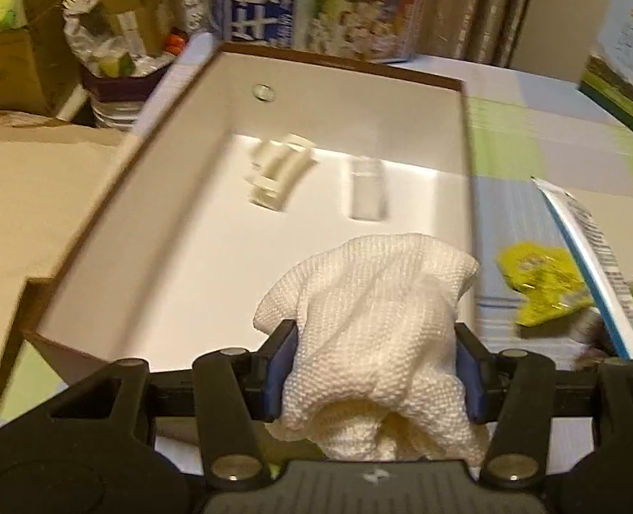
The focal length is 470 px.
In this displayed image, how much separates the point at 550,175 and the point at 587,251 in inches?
17.04

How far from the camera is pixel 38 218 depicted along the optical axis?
79.2cm

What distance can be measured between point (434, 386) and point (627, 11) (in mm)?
705

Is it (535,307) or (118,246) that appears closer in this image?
(118,246)

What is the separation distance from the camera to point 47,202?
0.82 m

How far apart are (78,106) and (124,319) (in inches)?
39.61

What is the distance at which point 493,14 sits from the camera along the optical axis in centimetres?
130.7

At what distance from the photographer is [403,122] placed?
18.22 inches

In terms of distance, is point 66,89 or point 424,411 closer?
point 424,411

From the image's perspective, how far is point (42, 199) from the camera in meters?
0.82

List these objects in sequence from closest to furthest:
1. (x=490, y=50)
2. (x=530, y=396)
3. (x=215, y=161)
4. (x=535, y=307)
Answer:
1. (x=530, y=396)
2. (x=535, y=307)
3. (x=215, y=161)
4. (x=490, y=50)

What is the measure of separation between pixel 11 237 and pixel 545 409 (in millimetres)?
922

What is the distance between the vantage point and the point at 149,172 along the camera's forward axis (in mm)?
347

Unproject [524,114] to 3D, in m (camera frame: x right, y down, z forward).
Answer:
(0.290, -0.200, 0.598)

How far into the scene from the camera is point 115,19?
37.98 inches

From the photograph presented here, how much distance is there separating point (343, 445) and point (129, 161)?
267 mm

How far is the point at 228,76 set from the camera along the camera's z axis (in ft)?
1.51

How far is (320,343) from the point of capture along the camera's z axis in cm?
12.2

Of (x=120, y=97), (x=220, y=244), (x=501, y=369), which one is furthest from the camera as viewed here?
(x=120, y=97)

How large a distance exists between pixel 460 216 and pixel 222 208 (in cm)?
22.9

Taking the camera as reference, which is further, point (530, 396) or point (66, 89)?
point (66, 89)

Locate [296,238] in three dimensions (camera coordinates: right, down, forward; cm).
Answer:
(-1.8, -1.6, 43.3)

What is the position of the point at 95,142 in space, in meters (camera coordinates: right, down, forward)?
(-0.488, -0.236, 0.934)
